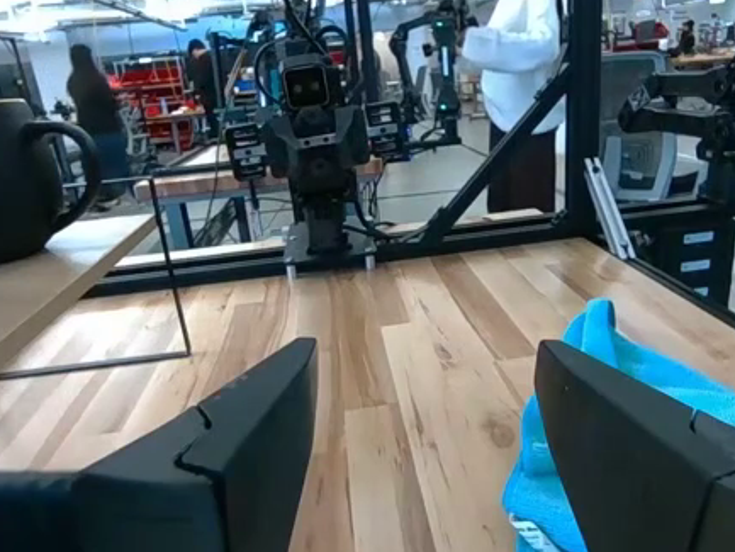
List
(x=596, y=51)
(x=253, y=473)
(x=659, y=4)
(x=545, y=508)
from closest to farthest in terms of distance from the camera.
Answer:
(x=253, y=473)
(x=545, y=508)
(x=596, y=51)
(x=659, y=4)

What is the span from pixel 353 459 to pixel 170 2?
15.806ft

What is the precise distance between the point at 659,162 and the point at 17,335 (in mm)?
2574

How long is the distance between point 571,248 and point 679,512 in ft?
2.356

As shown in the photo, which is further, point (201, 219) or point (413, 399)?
point (201, 219)

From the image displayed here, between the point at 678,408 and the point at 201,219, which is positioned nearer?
the point at 678,408

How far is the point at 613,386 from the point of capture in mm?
82

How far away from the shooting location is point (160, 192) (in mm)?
1758

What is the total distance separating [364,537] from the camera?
1.042 feet

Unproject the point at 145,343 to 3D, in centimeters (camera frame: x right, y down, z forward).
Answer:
(-23.9, 7.3, 59.9)

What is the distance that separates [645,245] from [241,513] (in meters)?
0.811

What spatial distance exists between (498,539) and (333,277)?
46.1cm

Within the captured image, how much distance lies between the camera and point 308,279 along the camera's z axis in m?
0.730

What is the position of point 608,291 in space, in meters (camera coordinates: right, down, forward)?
(0.265, 0.017, 0.594)

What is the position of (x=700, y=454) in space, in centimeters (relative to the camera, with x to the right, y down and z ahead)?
(3.8, 2.1, 6.2)

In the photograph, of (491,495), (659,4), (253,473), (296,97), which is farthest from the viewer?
(659,4)

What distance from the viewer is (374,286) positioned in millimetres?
684

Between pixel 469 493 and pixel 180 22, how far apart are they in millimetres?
4747

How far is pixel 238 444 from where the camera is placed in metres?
0.065

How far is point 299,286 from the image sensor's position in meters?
0.712

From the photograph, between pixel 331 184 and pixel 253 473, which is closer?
pixel 253 473

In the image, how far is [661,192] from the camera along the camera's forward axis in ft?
7.728

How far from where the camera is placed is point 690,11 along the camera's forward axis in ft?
13.151
